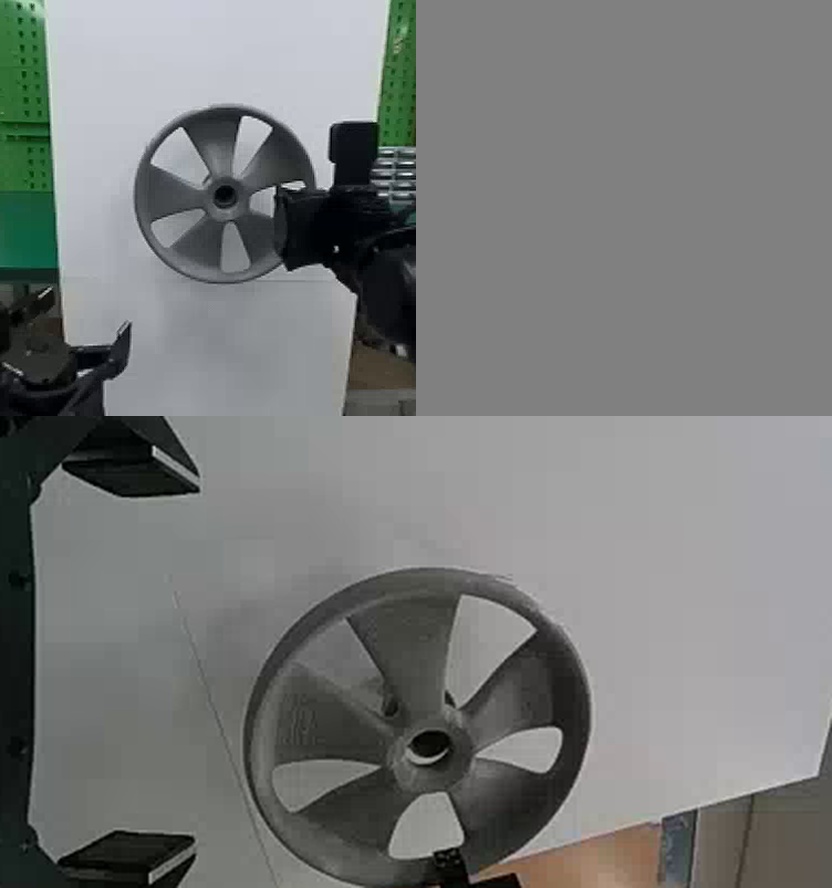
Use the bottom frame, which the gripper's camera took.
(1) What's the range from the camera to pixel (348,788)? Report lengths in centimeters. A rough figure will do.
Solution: ~40 centimeters
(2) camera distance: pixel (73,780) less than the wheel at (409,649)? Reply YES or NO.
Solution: NO
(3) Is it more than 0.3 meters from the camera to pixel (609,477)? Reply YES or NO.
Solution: YES
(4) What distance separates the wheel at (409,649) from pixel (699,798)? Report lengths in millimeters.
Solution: ~555 millimeters
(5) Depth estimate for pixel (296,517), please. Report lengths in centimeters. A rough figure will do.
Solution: ~42 centimeters
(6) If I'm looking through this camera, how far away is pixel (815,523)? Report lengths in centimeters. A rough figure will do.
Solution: ~53 centimeters
